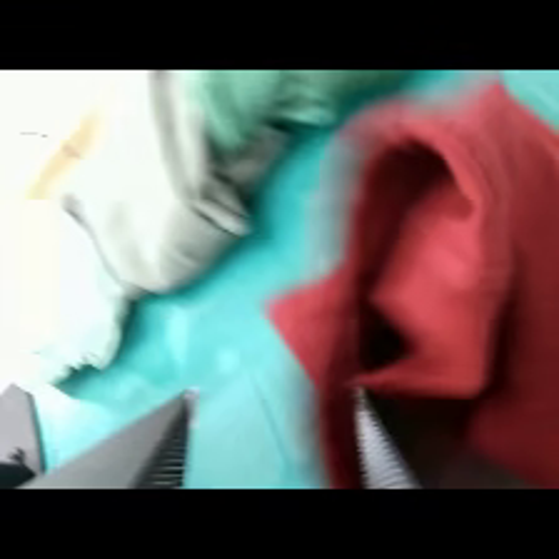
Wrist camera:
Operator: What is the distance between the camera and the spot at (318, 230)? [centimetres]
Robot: 38.2 centimetres
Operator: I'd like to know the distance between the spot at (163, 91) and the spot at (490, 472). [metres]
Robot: 0.354 metres
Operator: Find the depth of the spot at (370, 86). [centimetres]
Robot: 38.7 centimetres
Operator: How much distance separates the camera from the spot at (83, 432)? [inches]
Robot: 19.2 inches
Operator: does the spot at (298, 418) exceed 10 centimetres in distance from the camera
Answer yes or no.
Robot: yes
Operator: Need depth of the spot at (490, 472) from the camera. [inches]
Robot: 4.4 inches
